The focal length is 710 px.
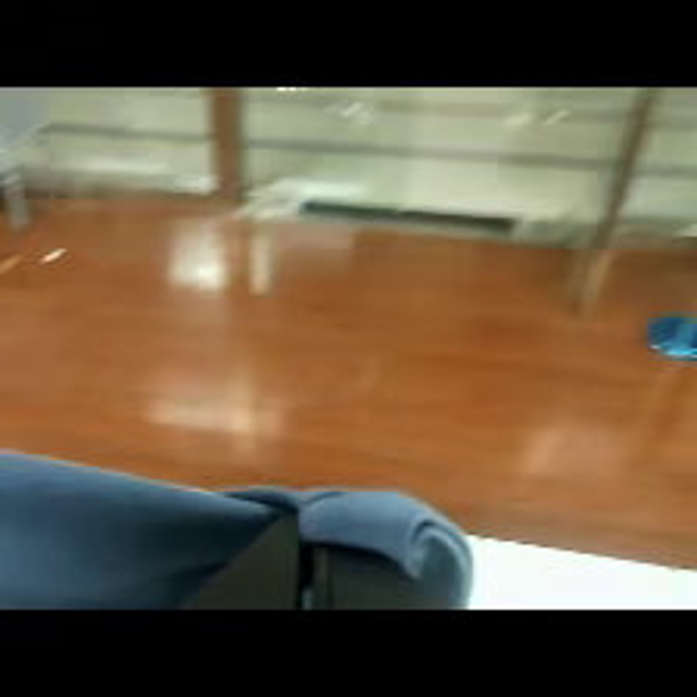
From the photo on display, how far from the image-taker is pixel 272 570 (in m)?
0.15

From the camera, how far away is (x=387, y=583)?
14.3cm
